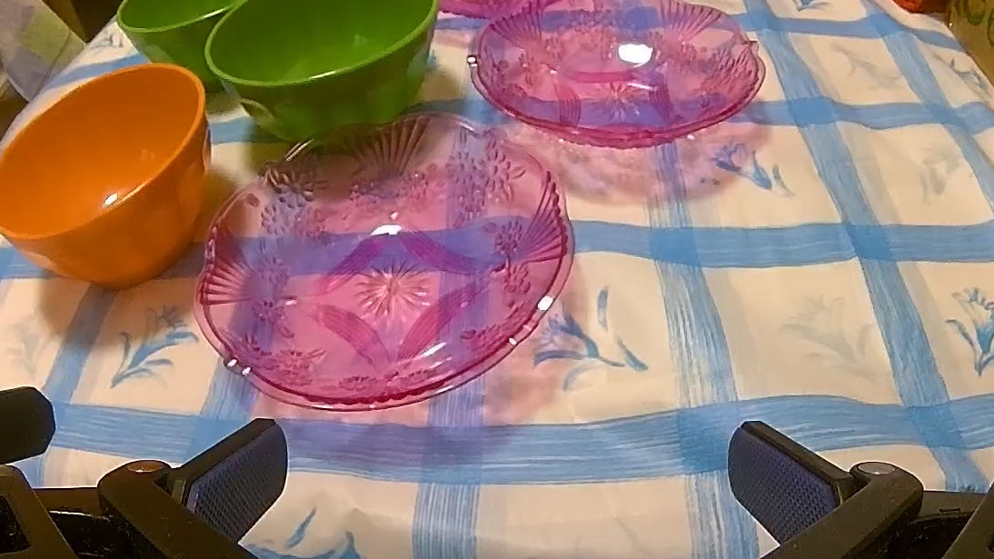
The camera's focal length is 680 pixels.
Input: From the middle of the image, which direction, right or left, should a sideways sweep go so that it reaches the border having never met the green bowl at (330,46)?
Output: right
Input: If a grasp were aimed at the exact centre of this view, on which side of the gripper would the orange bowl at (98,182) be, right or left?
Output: left
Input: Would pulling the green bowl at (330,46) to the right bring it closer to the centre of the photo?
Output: yes
